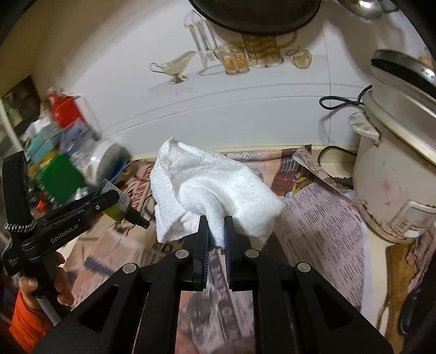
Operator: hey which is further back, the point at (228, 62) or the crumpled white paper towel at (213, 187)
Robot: The point at (228, 62).
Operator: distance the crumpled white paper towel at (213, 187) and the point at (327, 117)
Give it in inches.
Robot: Estimated: 13.4 in.
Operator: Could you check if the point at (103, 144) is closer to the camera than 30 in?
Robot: Yes.
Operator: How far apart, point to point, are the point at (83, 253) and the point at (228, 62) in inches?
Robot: About 26.1 in apart.
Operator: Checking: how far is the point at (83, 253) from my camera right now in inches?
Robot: The camera is 14.5 in from the point at (83, 253).
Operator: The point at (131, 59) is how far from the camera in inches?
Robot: It's about 12.9 in away.
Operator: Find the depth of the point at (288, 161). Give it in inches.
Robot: The depth is 15.7 in.
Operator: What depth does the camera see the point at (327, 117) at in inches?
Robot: About 11.9 in.
